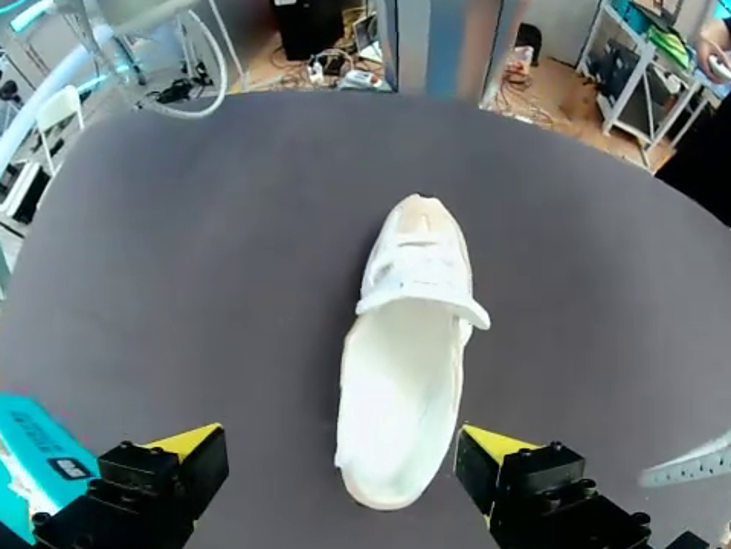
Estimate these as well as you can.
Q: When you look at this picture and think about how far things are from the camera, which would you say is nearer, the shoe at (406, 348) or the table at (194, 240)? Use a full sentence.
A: Between the shoe at (406, 348) and the table at (194, 240), the lens is nearest to the shoe.
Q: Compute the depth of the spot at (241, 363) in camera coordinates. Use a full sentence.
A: Judging by eye, the spot at (241, 363) is 12.5 inches from the camera.
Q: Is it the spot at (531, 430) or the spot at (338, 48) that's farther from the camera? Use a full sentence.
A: Of the pair the spot at (531, 430) and the spot at (338, 48), the one farther out is the spot at (338, 48).
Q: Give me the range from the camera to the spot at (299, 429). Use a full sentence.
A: The distance between the lens and the spot at (299, 429) is 11.4 inches.
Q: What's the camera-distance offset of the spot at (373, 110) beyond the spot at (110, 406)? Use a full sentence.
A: The range offset of the spot at (373, 110) beyond the spot at (110, 406) is 5.7 inches.
